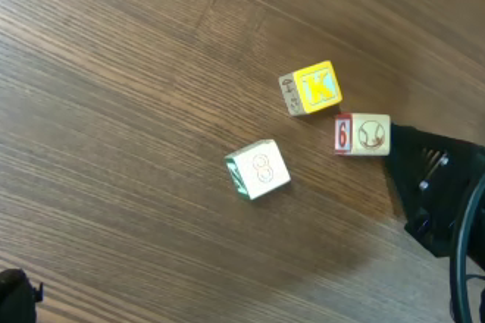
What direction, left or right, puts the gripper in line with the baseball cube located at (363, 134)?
right
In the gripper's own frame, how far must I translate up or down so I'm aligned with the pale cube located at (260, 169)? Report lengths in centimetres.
8.7 down
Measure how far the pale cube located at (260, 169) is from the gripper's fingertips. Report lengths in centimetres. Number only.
21.2
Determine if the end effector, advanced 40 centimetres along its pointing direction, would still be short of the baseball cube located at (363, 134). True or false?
False
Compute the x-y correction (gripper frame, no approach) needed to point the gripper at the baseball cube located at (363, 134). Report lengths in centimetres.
6.7 to the right; 7.9 down
